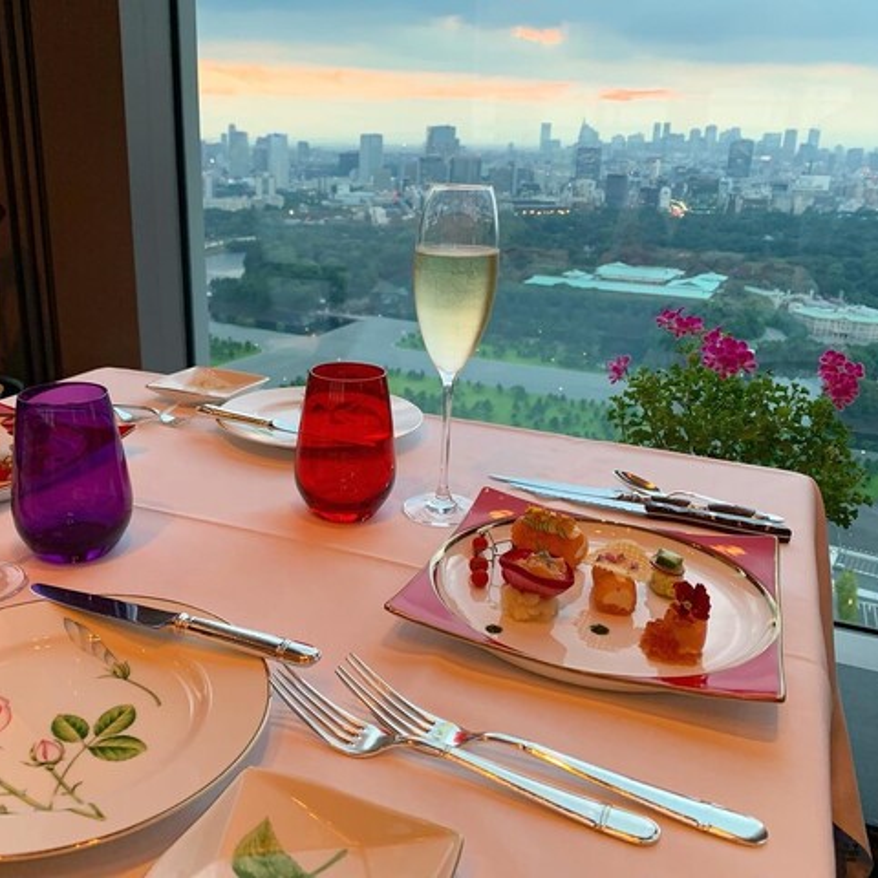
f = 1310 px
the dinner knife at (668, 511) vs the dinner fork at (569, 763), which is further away the dinner knife
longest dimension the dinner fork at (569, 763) ~21.1 cm
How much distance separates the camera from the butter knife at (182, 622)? ~66.0 cm
